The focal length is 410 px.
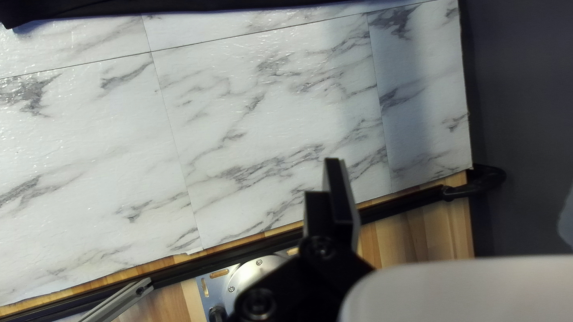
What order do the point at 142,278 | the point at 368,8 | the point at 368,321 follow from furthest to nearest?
the point at 368,8 → the point at 142,278 → the point at 368,321

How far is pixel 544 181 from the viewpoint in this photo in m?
0.616

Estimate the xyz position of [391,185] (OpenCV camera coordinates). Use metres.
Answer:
(0.167, 0.039, 0.650)

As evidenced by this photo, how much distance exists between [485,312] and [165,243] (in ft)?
1.766

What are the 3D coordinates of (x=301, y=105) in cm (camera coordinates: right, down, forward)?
(2.1, -7.9, 58.7)

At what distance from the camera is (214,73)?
1.789 ft

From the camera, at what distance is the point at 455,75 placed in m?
0.651

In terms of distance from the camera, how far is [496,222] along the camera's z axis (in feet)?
2.341

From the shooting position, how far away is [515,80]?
613 millimetres

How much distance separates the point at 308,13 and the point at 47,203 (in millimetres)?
422

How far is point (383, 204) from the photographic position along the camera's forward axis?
2.118 ft

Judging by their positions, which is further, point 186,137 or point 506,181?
point 506,181

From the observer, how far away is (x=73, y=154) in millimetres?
512

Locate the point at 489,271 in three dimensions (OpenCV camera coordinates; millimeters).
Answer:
(38, 21, 77)

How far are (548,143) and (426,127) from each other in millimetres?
169

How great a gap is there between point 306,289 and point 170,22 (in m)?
0.492

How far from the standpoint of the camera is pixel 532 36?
0.573 meters

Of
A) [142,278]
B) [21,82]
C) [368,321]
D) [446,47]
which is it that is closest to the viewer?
[368,321]

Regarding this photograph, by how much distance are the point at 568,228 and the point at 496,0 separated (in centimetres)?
56.4

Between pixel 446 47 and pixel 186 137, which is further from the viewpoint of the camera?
pixel 446 47

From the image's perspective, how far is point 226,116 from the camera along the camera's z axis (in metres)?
0.558

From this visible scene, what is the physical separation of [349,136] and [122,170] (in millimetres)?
321
